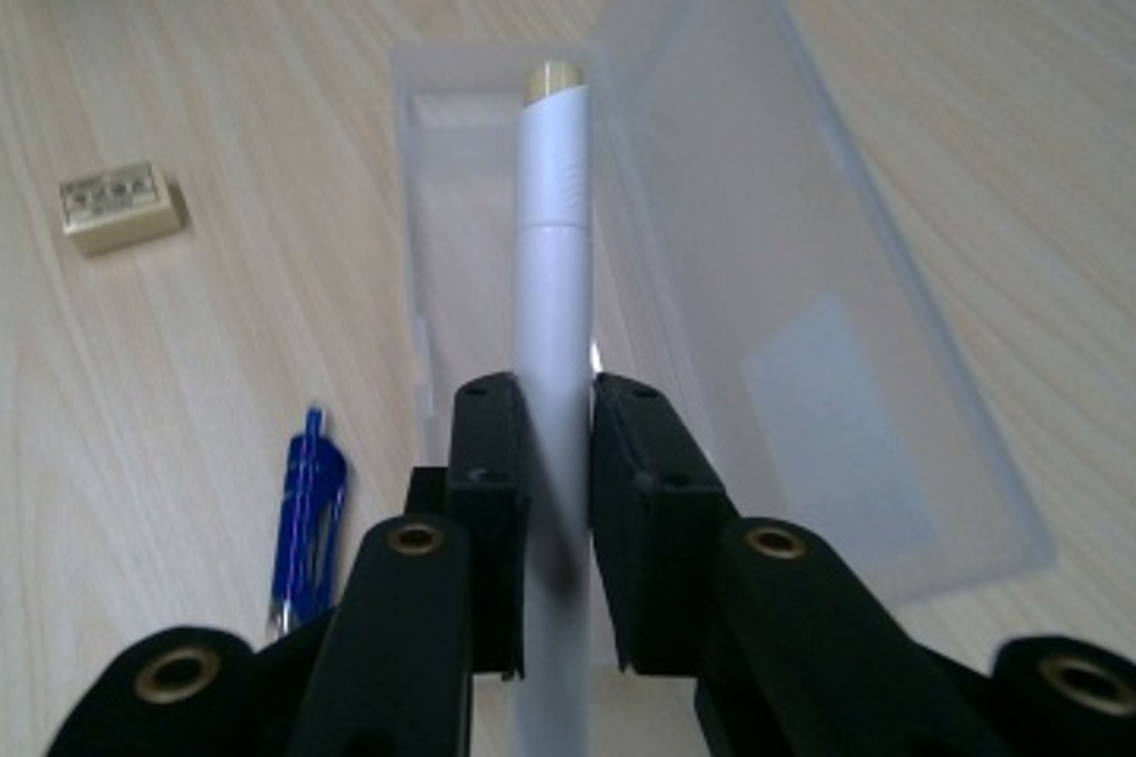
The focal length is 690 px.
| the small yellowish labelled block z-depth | 209 millimeters |
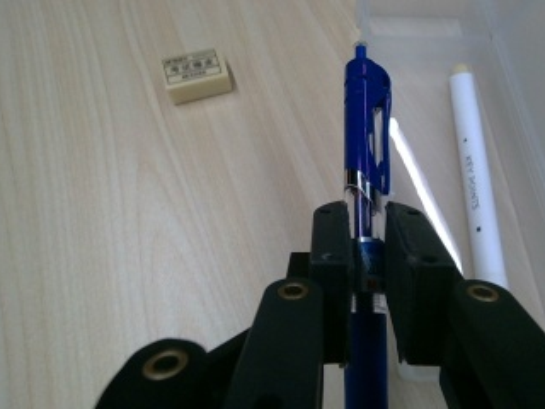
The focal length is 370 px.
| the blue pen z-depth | 111 millimeters |
